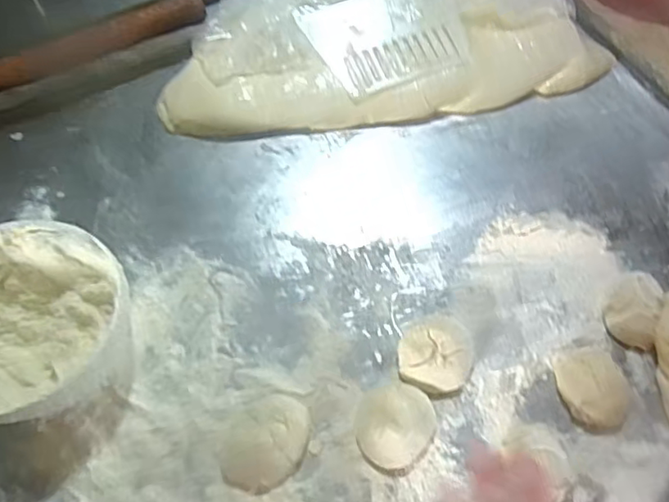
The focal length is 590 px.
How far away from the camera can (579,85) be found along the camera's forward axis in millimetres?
656

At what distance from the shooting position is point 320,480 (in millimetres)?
485

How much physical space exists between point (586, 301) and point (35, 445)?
486 mm

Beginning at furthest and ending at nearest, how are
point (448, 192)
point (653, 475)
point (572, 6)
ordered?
1. point (572, 6)
2. point (448, 192)
3. point (653, 475)

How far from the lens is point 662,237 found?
0.560m

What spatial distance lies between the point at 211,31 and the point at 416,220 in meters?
0.306

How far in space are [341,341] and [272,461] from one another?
11.6cm

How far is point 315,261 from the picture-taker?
0.572 metres

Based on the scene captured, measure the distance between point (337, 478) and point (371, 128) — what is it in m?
0.360

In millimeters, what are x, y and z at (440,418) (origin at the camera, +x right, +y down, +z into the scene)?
(91, 141, 498)

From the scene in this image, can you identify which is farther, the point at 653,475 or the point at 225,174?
the point at 225,174

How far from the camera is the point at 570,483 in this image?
445 mm

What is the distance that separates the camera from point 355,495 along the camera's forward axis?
475 millimetres

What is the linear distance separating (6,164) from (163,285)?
9.11 inches

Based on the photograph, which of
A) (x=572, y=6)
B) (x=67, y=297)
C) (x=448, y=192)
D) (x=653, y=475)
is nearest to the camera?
(x=653, y=475)

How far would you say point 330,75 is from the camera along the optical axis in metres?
0.638

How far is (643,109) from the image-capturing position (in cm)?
63.5

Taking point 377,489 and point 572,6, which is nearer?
point 377,489

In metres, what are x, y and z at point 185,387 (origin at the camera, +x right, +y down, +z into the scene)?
(-0.124, 0.115, 0.527)

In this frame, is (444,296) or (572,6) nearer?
(444,296)

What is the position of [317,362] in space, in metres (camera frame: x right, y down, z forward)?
(-0.013, 0.097, 0.528)

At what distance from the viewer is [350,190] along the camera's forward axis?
0.614m

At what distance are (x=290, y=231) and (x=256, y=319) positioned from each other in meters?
0.095
